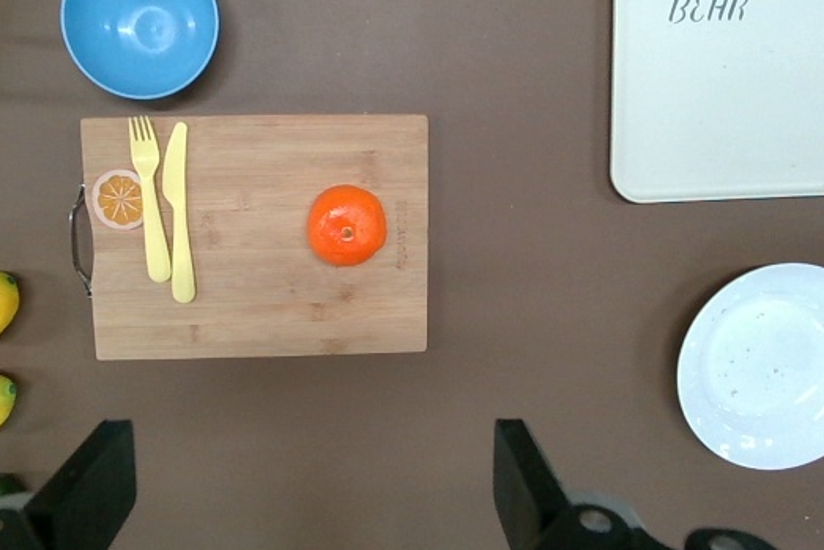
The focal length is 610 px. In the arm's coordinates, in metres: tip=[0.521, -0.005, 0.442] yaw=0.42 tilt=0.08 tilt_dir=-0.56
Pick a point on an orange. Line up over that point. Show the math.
Orange: pixel (347, 227)
Spot straight below the gripper: (324, 206)
Offset right in the picture: about 0.020 m
Offset up in the picture: about -0.019 m
Picture right, in the arm's axes = (cos(yaw), sin(yaw)) = (cos(0.42), sin(0.42)) = (0.913, 0.408)
Picture up, in the arm's axes = (-sin(yaw), cos(yaw)) = (-0.408, 0.913)
Move = offset right * picture right + offset up * picture up = 0.020 * (0.913, 0.408) + (-0.019) * (-0.408, 0.913) = (0.026, -0.009) m
Goal = tip + move = (0.521, -0.005) + (0.026, -0.009) = (0.547, -0.014) m
Length of the move = sqrt(0.026^2 + (-0.009)^2) = 0.028 m
Lined up before the move (within 0.02 m)? 0.028 >= 0.02, so no
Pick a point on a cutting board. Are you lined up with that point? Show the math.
Cutting board: pixel (271, 298)
Spot straight below the gripper: (324, 206)
Offset right in the picture: about -0.055 m
Offset up in the picture: about -0.097 m
Picture right, in the arm's axes = (cos(yaw), sin(yaw)) = (cos(0.42), sin(0.42)) = (0.913, 0.408)
Picture up, in the arm's axes = (-sin(yaw), cos(yaw)) = (-0.408, 0.913)
Move = offset right * picture right + offset up * picture up = -0.055 * (0.913, 0.408) + (-0.097) * (-0.408, 0.913) = (-0.011, -0.111) m
Goal = tip + move = (0.521, -0.005) + (-0.011, -0.111) = (0.510, -0.116) m
Length of the move = sqrt((-0.011)^2 + (-0.111)^2) = 0.112 m
Lined up (within 0.02 m)? 0.112 >= 0.02, so no
